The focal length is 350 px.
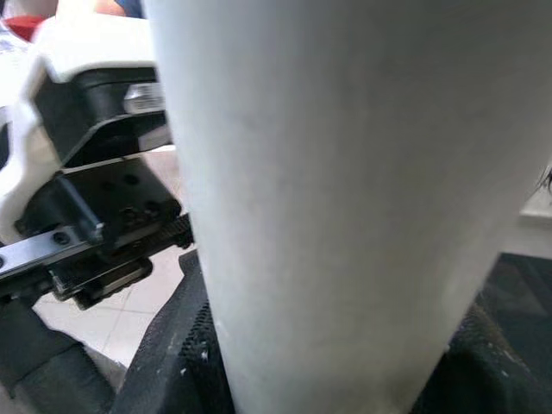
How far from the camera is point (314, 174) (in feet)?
0.16

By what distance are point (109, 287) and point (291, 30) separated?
0.14 metres

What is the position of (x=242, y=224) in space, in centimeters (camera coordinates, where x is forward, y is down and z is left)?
(5.5, 0.4, 0.5)

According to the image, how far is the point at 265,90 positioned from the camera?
0.152 feet

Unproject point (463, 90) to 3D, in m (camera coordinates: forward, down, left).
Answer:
(0.045, -0.014, -0.024)

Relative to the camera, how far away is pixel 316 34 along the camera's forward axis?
0.04 m

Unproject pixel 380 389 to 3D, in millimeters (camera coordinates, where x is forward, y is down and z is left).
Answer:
(62, 33, -19)

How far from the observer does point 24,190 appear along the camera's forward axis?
13.3cm

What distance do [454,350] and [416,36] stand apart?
54 mm

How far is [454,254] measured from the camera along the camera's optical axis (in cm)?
5.5

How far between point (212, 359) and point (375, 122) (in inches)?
1.86

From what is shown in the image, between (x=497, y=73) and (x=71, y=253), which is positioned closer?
(x=497, y=73)

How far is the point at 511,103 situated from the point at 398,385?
5.0cm

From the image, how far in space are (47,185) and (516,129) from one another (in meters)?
0.15

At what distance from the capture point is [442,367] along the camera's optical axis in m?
0.06

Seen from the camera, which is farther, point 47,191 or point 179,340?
point 47,191

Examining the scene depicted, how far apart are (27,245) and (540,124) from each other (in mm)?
143

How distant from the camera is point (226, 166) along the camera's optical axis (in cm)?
5.3

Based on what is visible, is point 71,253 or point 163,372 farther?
point 71,253

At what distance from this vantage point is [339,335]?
2.40 inches

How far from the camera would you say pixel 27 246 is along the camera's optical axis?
118mm
